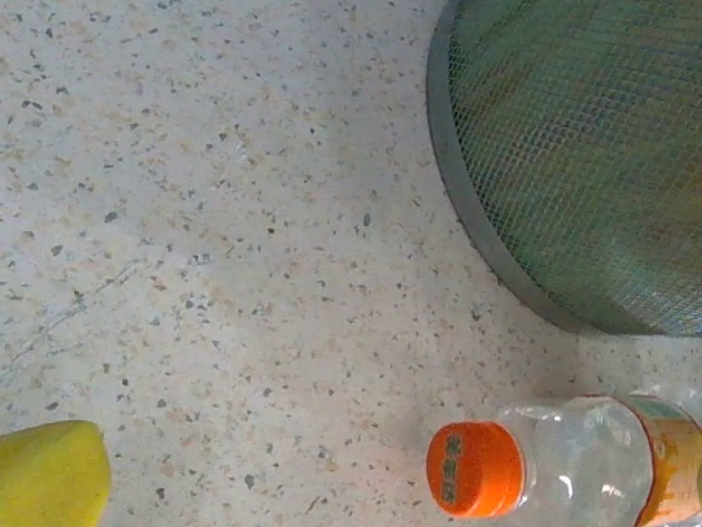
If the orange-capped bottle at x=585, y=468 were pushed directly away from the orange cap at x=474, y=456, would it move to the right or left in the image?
Right.
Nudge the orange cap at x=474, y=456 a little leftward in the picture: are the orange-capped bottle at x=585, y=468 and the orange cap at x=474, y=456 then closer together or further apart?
Further apart.
